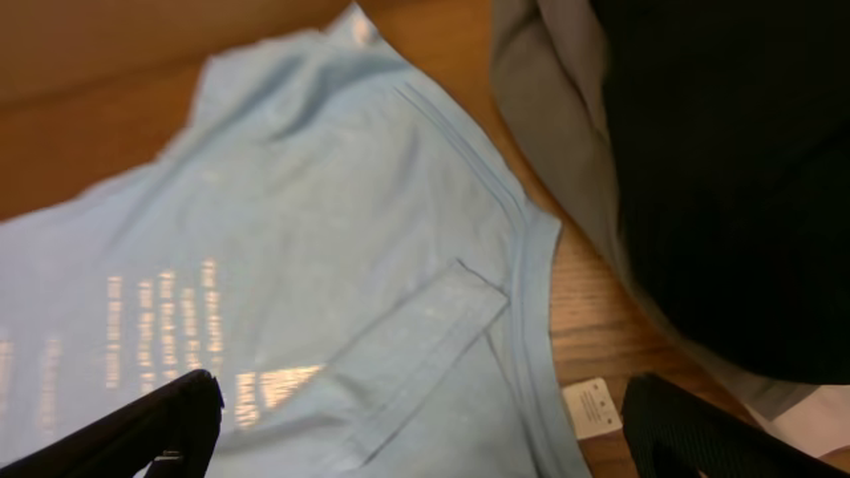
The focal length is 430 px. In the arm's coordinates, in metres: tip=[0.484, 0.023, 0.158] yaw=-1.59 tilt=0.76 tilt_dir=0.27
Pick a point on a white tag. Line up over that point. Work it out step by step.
White tag: pixel (589, 400)
Where the gripper would land: (496, 378)
Offset right in the picture: about 0.048 m
Offset up in the picture: about -0.010 m
Picture right, in the arm's axes = (cos(yaw), sin(yaw)) = (cos(-1.59), sin(-1.59)) = (-0.019, -1.000)
Picture up, in the arm's axes = (-sin(yaw), cos(yaw)) = (1.000, -0.019)
Move = offset right * picture right + offset up * picture up = 0.048 * (-0.019, -1.000) + (-0.010) * (1.000, -0.019) = (-0.011, -0.048) m
New position = tip + move = (0.484, 0.023) + (-0.011, -0.048) = (0.473, -0.025) m
Length of the move = sqrt((-0.011)^2 + (-0.048)^2) = 0.049 m
Already lined up (within 0.02 m)? 0.049 >= 0.02, so no
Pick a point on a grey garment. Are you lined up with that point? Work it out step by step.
Grey garment: pixel (547, 68)
Where the gripper would land: (496, 378)
Offset right in the picture: about 0.040 m
Offset up in the picture: about 0.160 m
Picture right, in the arm's axes = (cos(yaw), sin(yaw)) = (cos(-1.59), sin(-1.59)) = (-0.019, -1.000)
Picture up, in the arm's axes = (-sin(yaw), cos(yaw)) = (1.000, -0.019)
Move = offset right * picture right + offset up * picture up = 0.040 * (-0.019, -1.000) + 0.160 * (1.000, -0.019) = (0.159, -0.043) m
New position = tip + move = (0.484, 0.023) + (0.159, -0.043) = (0.643, -0.020) m
Length of the move = sqrt(0.159^2 + (-0.043)^2) = 0.165 m
Lined up (within 0.02 m)? 0.165 >= 0.02, so no
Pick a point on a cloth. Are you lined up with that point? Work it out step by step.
Cloth: pixel (314, 259)
Where the gripper would land: (496, 378)
Offset right in the picture: about -0.122 m
Offset up in the picture: about 0.078 m
Picture right, in the arm's axes = (cos(yaw), sin(yaw)) = (cos(-1.59), sin(-1.59)) = (-0.019, -1.000)
Picture up, in the arm's axes = (-sin(yaw), cos(yaw)) = (1.000, -0.019)
Move = offset right * picture right + offset up * picture up = -0.122 * (-0.019, -1.000) + 0.078 * (1.000, -0.019) = (0.080, 0.121) m
New position = tip + move = (0.484, 0.023) + (0.080, 0.121) = (0.564, 0.144) m
Length of the move = sqrt(0.080^2 + 0.121^2) = 0.145 m
Lined up (within 0.02 m)? 0.145 >= 0.02, so no
